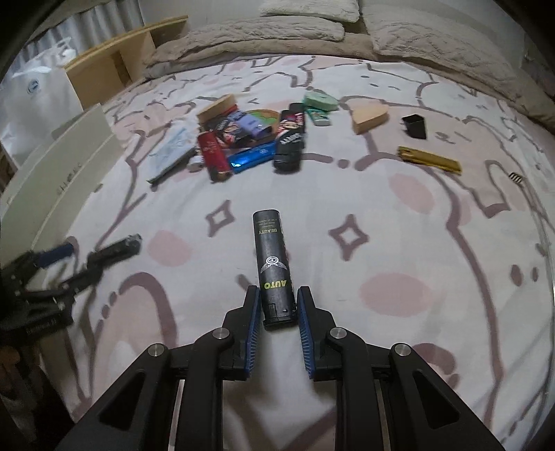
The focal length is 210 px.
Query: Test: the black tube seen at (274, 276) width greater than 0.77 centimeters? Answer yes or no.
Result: yes
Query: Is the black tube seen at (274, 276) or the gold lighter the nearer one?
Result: the black tube
